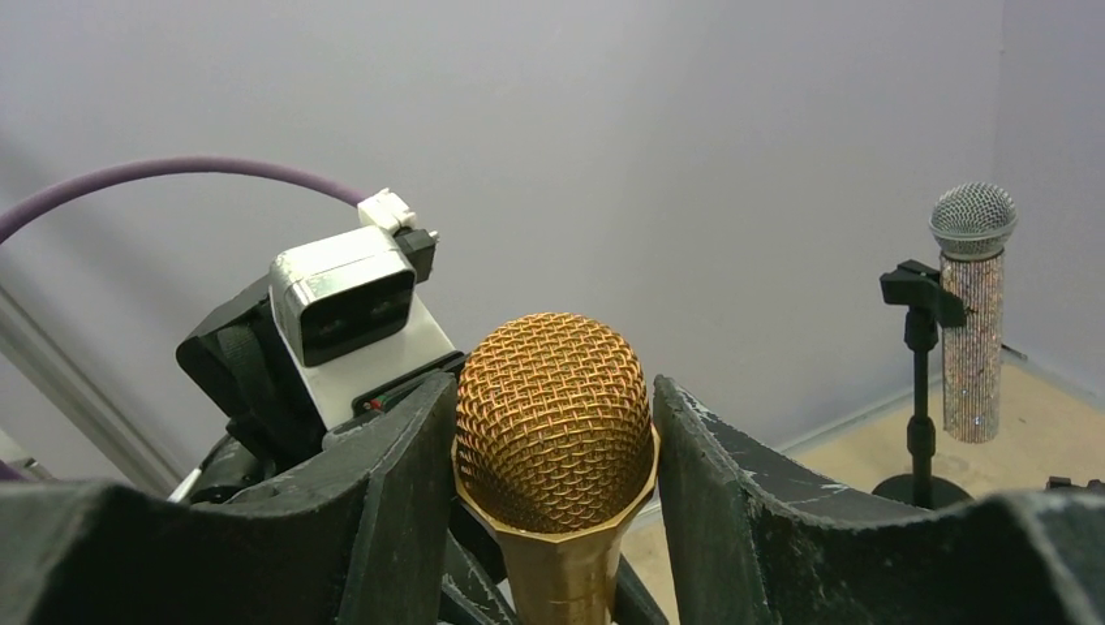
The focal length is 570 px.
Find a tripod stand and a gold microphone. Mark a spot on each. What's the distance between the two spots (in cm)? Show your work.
Tripod stand: pixel (911, 287), depth ≈ 45.9 cm
Gold microphone: pixel (558, 442), depth ≈ 11.1 cm
Difference across the image ≈ 29.0 cm
Depth difference = 45.9 - 11.1 = 34.8 cm
Distance = sqrt(difference across the image^2 + depth difference^2) = sqrt(29.0^2 + 34.8^2) = 45.3 cm
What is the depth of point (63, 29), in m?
0.461
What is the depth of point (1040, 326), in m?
0.727
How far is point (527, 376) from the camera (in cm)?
11.7
